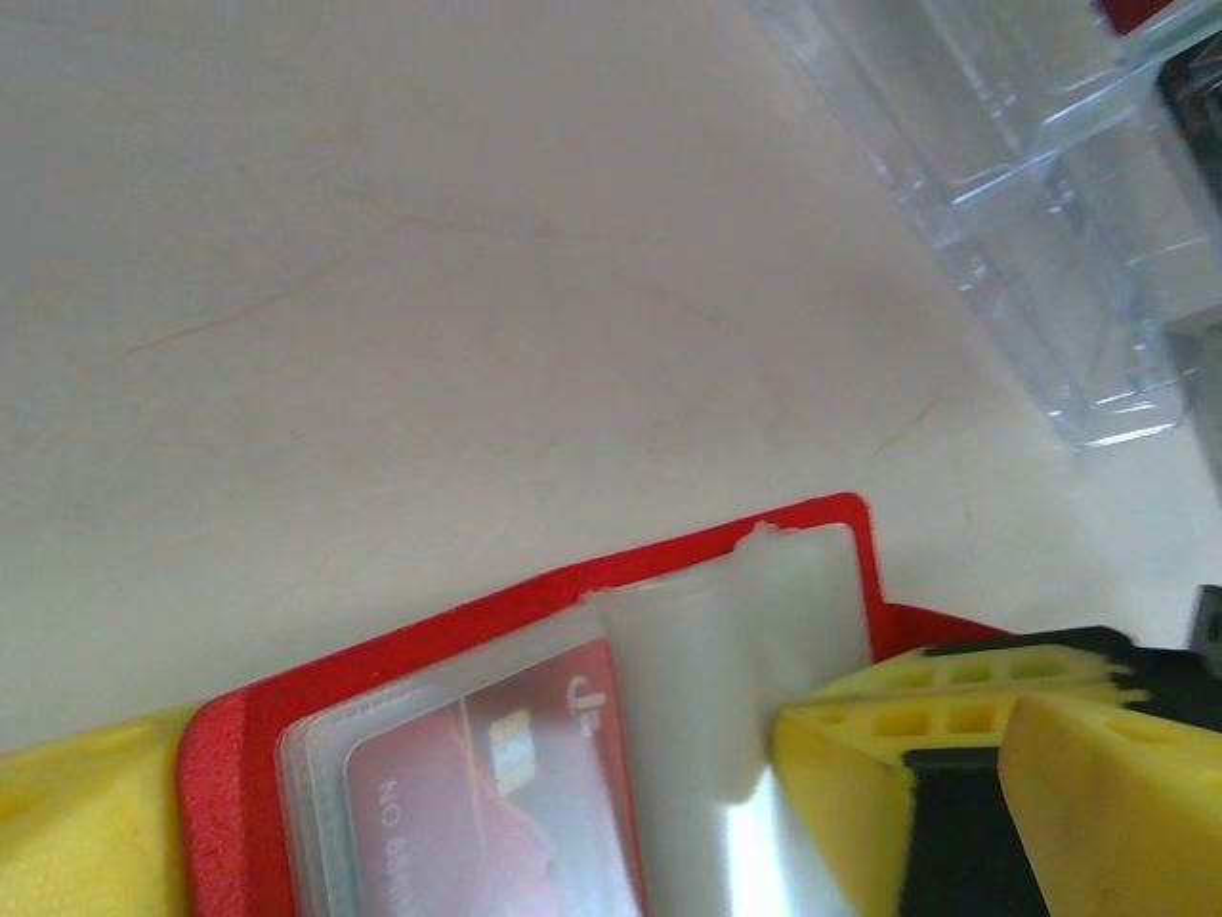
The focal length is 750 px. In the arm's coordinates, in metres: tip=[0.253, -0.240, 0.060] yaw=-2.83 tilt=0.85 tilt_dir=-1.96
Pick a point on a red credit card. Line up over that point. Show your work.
Red credit card: at (489, 810)
Spot straight below the gripper: (508, 705)
Error right in the picture ≈ -0.004 m
Error up in the picture ≈ -0.016 m
Picture right, in the arm's axes = (cos(yaw), sin(yaw)) = (cos(-2.83), sin(-2.83)) = (-0.952, -0.307)
Picture up, in the arm's axes = (-sin(yaw), cos(yaw)) = (0.307, -0.952)
Move = error right × picture right + error up × picture up = -0.004 × (-0.952, -0.307) + (-0.016) × (0.307, -0.952) = (-0.001, 0.016) m
New position = tip + move = (0.253, -0.240) + (-0.001, 0.016) = (0.252, -0.224) m
Distance to move = √((-0.001)² + 0.016²) = 0.016 m
Lined up before moving (within 0.02 m)? 0.016 < 0.02, so yes
